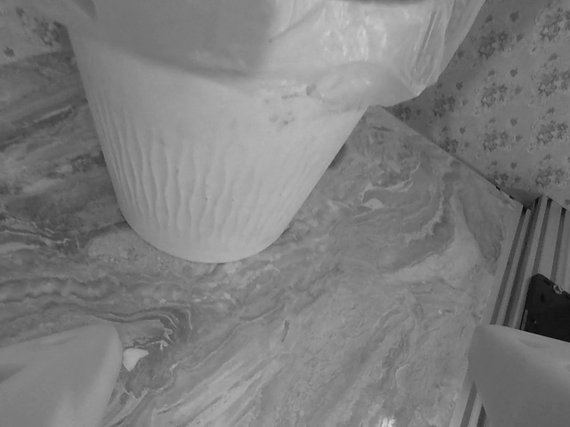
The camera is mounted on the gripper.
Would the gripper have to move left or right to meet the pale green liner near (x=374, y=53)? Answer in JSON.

{"answer": "right"}

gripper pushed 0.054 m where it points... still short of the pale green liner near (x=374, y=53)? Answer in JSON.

{"answer": true}

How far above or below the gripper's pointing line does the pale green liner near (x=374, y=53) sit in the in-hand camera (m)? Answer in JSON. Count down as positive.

{"down_m": -0.069}

